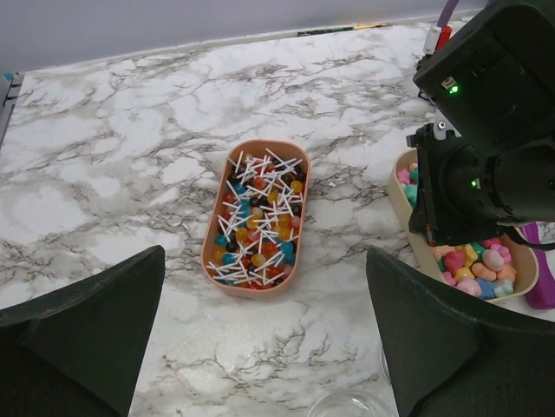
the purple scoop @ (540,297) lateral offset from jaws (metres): right by 0.275
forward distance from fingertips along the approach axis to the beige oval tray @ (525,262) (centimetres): 10.7
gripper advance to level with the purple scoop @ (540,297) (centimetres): 7.4
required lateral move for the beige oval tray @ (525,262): right
